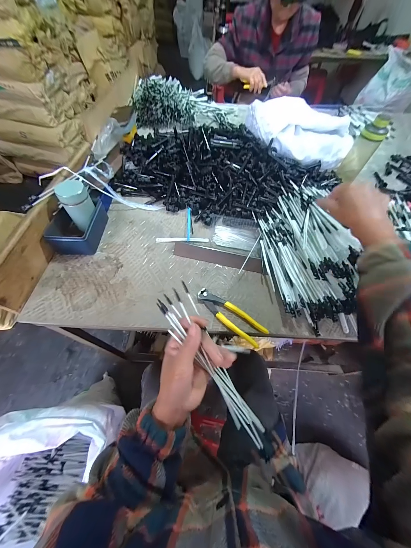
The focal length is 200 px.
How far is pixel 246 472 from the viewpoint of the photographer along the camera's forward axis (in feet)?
1.208

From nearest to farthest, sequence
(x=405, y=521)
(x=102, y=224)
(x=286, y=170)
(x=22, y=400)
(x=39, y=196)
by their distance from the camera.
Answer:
1. (x=405, y=521)
2. (x=39, y=196)
3. (x=102, y=224)
4. (x=286, y=170)
5. (x=22, y=400)

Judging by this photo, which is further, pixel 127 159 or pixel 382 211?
pixel 127 159

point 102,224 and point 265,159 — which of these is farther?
point 265,159

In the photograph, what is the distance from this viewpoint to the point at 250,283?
477mm

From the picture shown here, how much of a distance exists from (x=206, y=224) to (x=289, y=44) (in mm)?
1390

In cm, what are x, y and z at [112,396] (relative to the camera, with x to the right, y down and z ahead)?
(-48.4, 64.1, 102.4)

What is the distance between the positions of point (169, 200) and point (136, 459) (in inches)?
22.84

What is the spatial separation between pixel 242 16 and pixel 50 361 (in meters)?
2.177

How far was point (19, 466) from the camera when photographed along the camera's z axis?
2.305 feet

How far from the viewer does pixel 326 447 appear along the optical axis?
2.828 feet

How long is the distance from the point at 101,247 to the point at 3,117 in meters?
2.298

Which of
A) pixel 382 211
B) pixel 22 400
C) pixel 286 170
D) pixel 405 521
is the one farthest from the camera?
pixel 22 400

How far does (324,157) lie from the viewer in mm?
709

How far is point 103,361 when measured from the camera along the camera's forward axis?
1106mm

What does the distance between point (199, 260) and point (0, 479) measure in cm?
95.1

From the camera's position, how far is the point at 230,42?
1.109 meters

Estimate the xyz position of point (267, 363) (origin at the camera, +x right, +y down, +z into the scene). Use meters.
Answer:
(0.328, 0.469, 1.032)

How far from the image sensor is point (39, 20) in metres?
1.509

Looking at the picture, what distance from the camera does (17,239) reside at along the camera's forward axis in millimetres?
404

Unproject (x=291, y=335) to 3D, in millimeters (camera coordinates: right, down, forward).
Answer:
(183, 130, 414)

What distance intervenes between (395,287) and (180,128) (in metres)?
1.053

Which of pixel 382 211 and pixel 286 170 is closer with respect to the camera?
pixel 382 211
